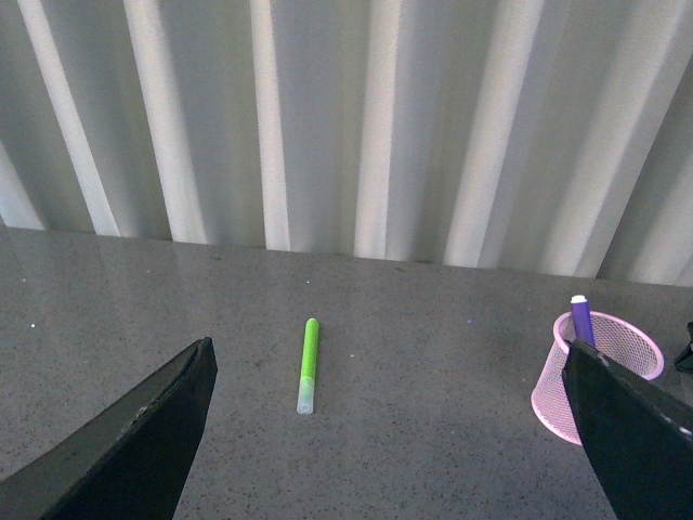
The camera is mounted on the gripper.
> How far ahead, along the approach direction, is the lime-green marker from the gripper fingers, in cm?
Around 24.4 cm.
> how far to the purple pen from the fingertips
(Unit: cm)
Around 36.9 cm.
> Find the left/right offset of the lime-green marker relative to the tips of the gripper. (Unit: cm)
Left: 4.9 cm.
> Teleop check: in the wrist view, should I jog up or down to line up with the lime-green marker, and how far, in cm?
Down: 25.9 cm.
